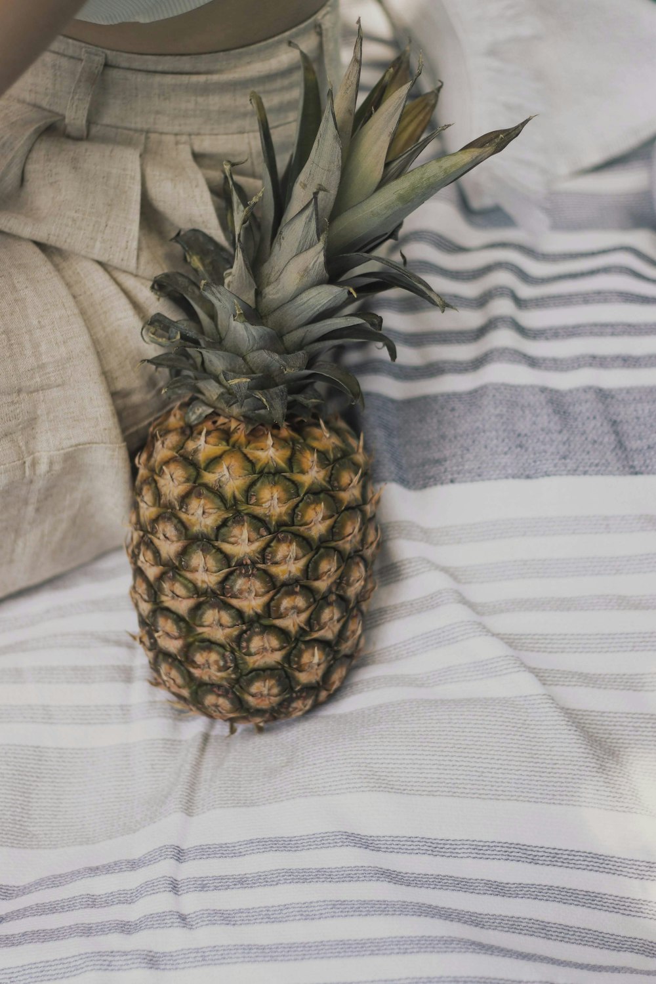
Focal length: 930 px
> does the belt loop at [82, 94] sit closer to the lens than the pineapple crown at [307, 252] does
Answer yes or no.
no
> How far off is the pineapple crown at [307, 252] from the belt loop at [82, 94]?
176mm
> Need to know if the pineapple at [259, 409] is further from the camera than pixel [412, 412]. Answer yes or no.
no
> What's the depth of pixel [563, 209] in this frame?
605mm
> How much distance separates the camera from pixel [178, 819]?
436mm
> What distance separates pixel [204, 163] from the camera?
500mm
